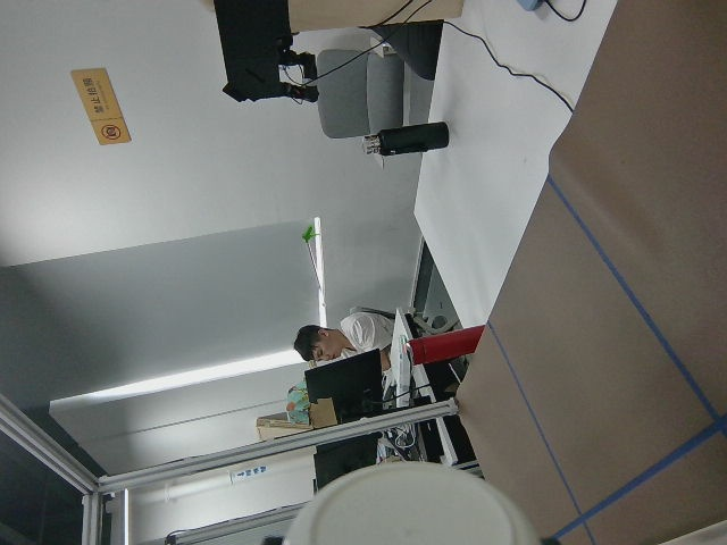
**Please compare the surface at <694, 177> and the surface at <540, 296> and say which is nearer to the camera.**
The surface at <694, 177> is nearer.

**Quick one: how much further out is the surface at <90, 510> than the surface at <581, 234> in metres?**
By about 0.466 m.

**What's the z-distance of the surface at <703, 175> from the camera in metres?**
Somewhere near 0.517 m.

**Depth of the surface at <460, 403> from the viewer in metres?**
It's roughly 1.364 m from the lens.

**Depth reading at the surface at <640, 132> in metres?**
0.590 m.

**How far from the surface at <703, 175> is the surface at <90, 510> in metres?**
approx 1.343 m

